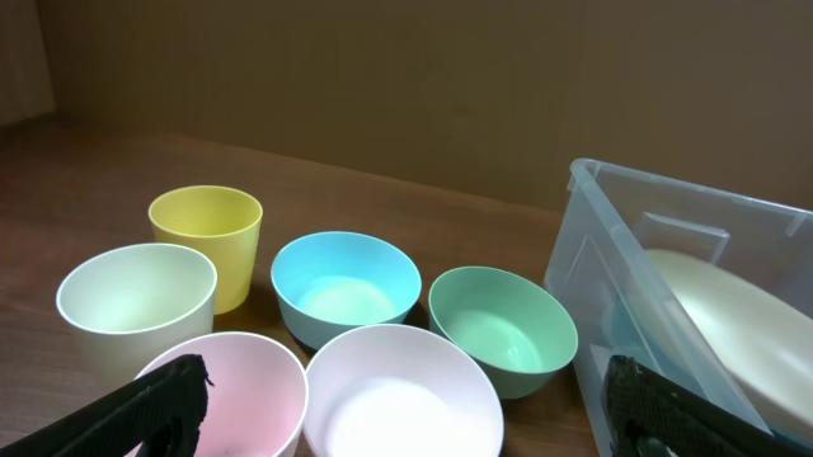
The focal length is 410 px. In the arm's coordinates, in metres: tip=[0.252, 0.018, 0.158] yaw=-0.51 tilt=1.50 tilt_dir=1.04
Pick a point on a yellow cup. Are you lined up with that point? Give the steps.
Yellow cup: pixel (205, 216)
Going straight down, the gripper lands: below the image
Gap right in the image ≈ -0.144 m
Gap up in the image ≈ 0.229 m
Image right, in the arm's axes = (cos(yaw), sin(yaw)) = (cos(-0.51), sin(-0.51)) = (0.873, -0.488)
Image up, in the arm's axes = (-sin(yaw), cos(yaw)) = (0.488, 0.873)
Move = gap right * image right + gap up * image up = -0.144 * (0.873, -0.488) + 0.229 * (0.488, 0.873) = (-0.014, 0.270) m
Goal = tip + move = (0.252, 0.018) + (-0.014, 0.270) = (0.238, 0.288) m
Length of the move = sqrt((-0.014)^2 + 0.270^2) = 0.270 m
Lined up (within 0.02 m)? 0.270 >= 0.02, so no
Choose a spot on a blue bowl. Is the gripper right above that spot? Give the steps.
Blue bowl: pixel (346, 278)
Going straight down, the gripper lands: below the image
Gap right in the image ≈ -0.024 m
Gap up in the image ≈ 0.248 m
Image right, in the arm's axes = (cos(yaw), sin(yaw)) = (cos(-0.51), sin(-0.51)) = (0.873, -0.488)
Image up, in the arm's axes = (-sin(yaw), cos(yaw)) = (0.488, 0.873)
Move = gap right * image right + gap up * image up = -0.024 * (0.873, -0.488) + 0.248 * (0.488, 0.873) = (0.100, 0.228) m
Goal = tip + move = (0.252, 0.018) + (0.100, 0.228) = (0.352, 0.246) m
Length of the move = sqrt(0.100^2 + 0.228^2) = 0.249 m
Lined up (within 0.02 m)? 0.249 >= 0.02, so no
